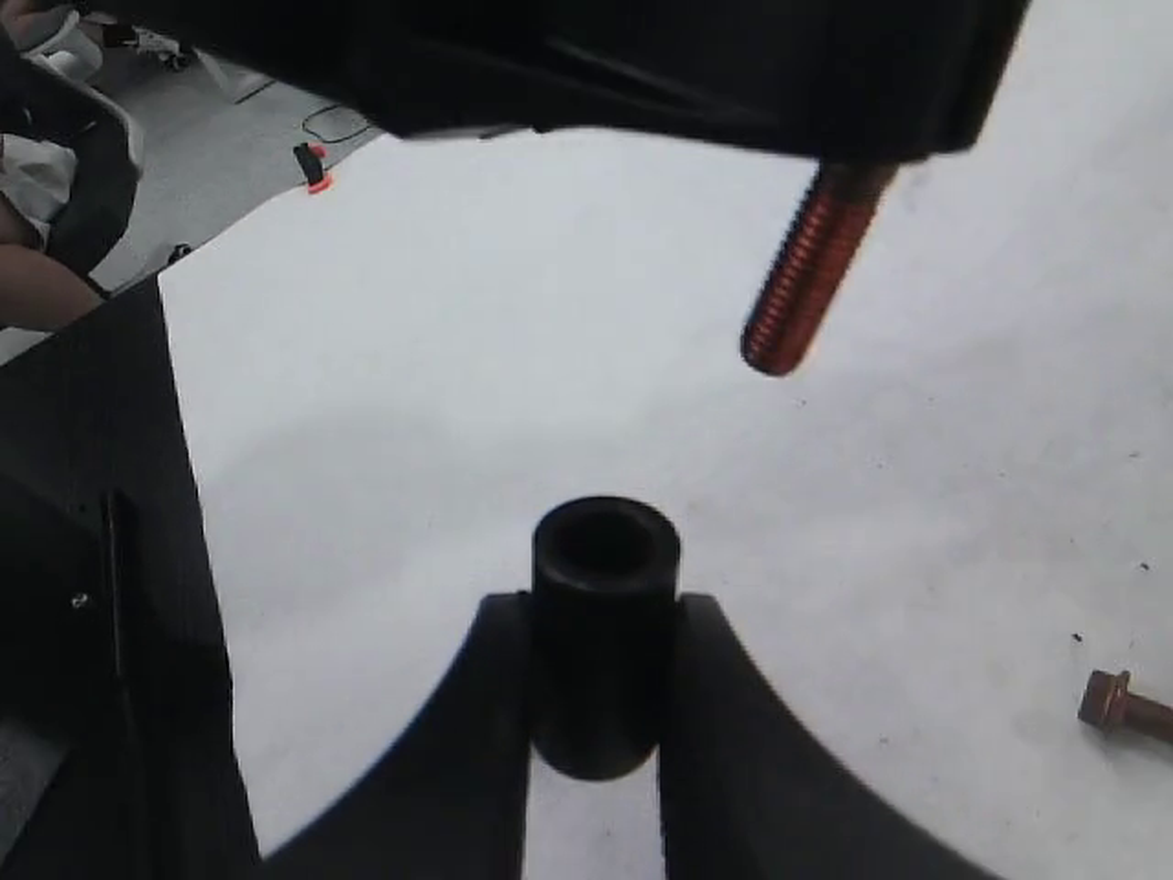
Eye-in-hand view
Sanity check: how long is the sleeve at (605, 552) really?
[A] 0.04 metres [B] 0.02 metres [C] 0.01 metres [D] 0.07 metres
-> A
